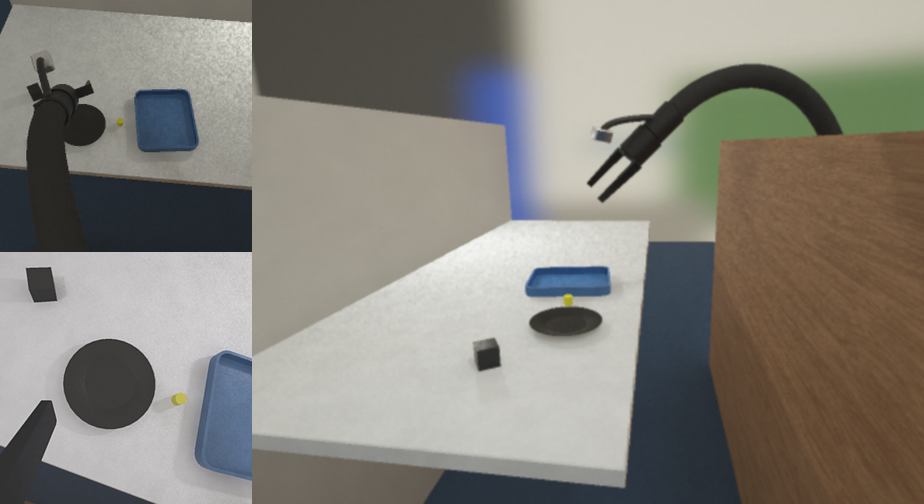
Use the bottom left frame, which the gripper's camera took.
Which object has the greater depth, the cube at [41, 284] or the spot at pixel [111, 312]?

Of the cube at [41, 284] and the spot at pixel [111, 312], the one farther from the camera is the spot at pixel [111, 312].

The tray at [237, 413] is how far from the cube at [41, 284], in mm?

Measured point to point, the cube at [41, 284] and the tray at [237, 413] are 451 millimeters apart.

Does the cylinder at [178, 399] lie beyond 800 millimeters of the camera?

Nope

